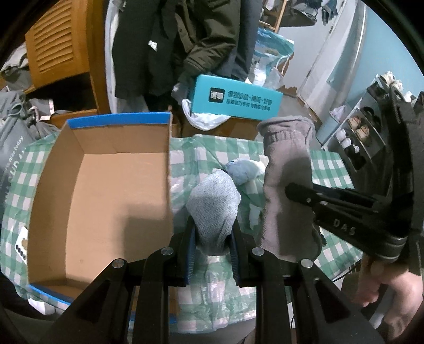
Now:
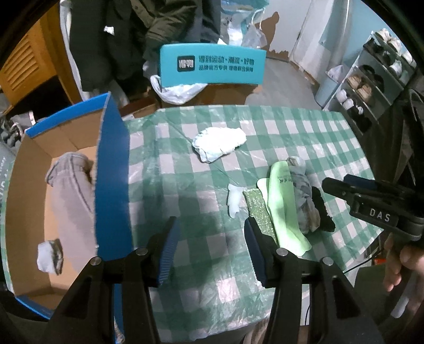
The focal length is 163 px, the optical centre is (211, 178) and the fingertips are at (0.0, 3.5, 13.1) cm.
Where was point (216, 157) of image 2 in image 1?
[243, 182]
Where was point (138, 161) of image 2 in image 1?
[179, 175]
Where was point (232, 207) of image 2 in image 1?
[252, 221]
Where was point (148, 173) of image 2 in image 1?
[189, 187]
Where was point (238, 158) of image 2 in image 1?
[257, 185]
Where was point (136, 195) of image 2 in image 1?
[177, 203]
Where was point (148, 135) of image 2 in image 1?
[188, 155]
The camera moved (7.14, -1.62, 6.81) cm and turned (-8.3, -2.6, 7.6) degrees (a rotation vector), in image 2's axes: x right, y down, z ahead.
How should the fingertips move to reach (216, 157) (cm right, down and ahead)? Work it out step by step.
Same point in image 1: (243, 182)
Lens distortion: small
Without the rotation = (243, 182) rotated by (8.3, 2.6, -7.6) degrees = (250, 153)
Parallax in x = 250 - 216 = 34 px
Pixels from centre = 250 - 211 = 39 px
Depth = (focal length * move right - pixels from centre * move ahead) / parallax = (163 * 7.14 - 39 * 6.81) / 34 = (1163.82 - 265.59) / 34 = 898.23 / 34 = 26.4 cm
Right of the camera = (x - centre x) * depth / focal length = (216 - 211) * 26.4 / 163 = 0.8 cm
Down from the camera = (y - centre y) * depth / focal length = (157 - 178) * 26.4 / 163 = -3.4 cm
From the fingertips = (right, down, depth) - fingertips = (0.8, -3.4, 26.4) - (0.0, 3.5, 13.1) = (0.8, -6.9, 13.3) cm
Between the fingers? no
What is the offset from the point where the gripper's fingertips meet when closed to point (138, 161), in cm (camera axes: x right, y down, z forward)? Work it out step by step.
Same point in image 1: (179, 175)
Lens distortion: too large to triangulate
Estimated depth ≈ 25.8 cm
Right of the camera ≈ -12.4 cm
Down from the camera ≈ -2.9 cm
From the fingertips = (right, down, depth) - fingertips = (-12.4, -2.9, 25.8) - (0.0, 3.5, 13.1) = (-12.4, -6.4, 12.7) cm
Between the fingers? no
